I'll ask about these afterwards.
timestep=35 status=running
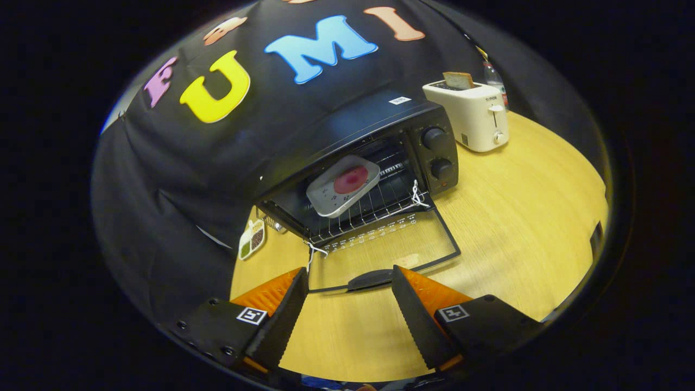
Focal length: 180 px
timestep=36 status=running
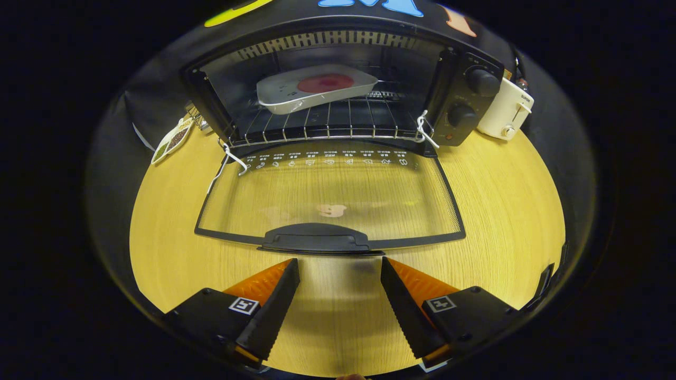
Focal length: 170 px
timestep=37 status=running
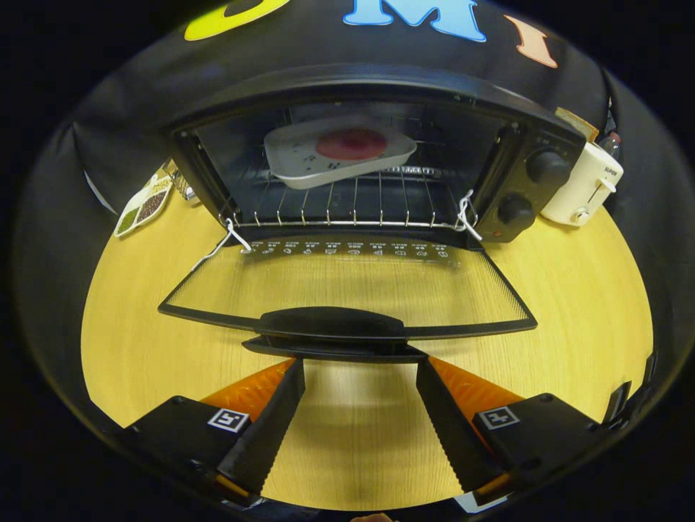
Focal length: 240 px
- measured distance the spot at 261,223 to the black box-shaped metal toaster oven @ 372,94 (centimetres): 19.7
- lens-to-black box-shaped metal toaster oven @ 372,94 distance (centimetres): 11.1
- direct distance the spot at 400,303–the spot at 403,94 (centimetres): 20.4
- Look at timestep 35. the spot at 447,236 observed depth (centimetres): 26.2
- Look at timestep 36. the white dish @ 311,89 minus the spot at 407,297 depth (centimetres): 9.4
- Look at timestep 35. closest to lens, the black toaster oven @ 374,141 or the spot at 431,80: black toaster oven @ 374,141
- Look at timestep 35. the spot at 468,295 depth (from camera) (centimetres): 17.9
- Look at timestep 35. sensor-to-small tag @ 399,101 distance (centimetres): 23.0
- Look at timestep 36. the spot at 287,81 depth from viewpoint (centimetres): 18.6
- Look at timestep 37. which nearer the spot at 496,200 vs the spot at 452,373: spot at 452,373
